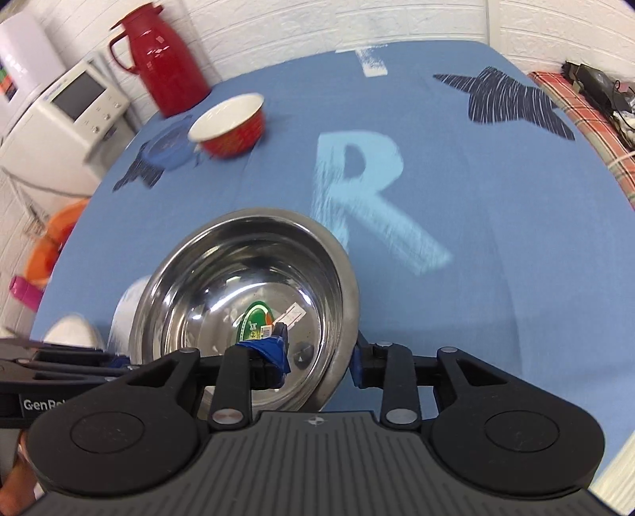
| the spot at pixel (258, 342) distance to camera | 4 inches |
| the spot at pixel (508, 316) distance to camera | 7 inches |
| the spot at pixel (195, 81) distance to camera | 22 inches |
| the spot at pixel (108, 81) distance to camera | 22 inches |
| the spot at pixel (437, 203) distance to camera | 10 inches |
